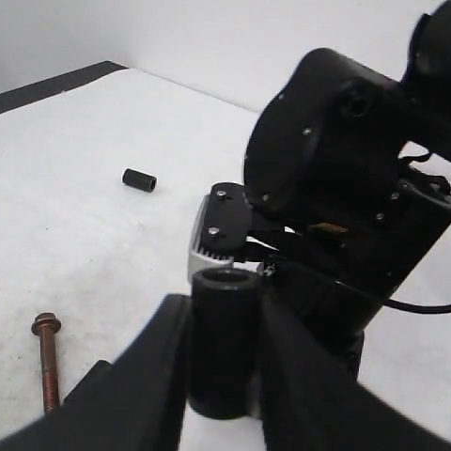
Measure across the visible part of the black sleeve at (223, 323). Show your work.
Physical span ≈ 3.5 cm
Edge pixels: (217, 419), (228, 266)
Span in pixels = √((228 − 217)² + (419 − 266)²) = 153 px
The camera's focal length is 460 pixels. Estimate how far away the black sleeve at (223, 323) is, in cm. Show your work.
Distance = focal length × physical span ÷ span in pixels = 460 × 3.5 ÷ 153 = 10.5 cm
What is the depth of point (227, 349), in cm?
10.6
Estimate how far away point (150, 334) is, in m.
0.093
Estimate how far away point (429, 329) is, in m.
0.392
